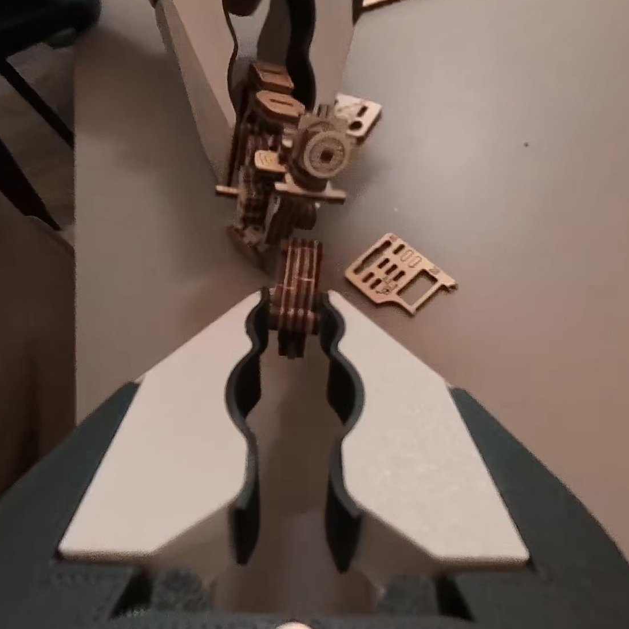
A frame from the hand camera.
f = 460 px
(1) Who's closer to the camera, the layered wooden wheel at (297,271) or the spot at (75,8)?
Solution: That would be the layered wooden wheel at (297,271).
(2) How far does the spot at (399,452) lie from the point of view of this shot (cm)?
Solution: 7.9 cm or so.
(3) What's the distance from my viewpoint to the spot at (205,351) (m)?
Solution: Close to 0.102 m.
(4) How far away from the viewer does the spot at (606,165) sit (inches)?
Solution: The spot at (606,165) sits about 7.8 in away.
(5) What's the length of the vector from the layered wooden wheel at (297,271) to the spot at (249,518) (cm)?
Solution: approx 8.7 cm
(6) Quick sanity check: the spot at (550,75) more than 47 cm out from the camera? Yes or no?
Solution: No
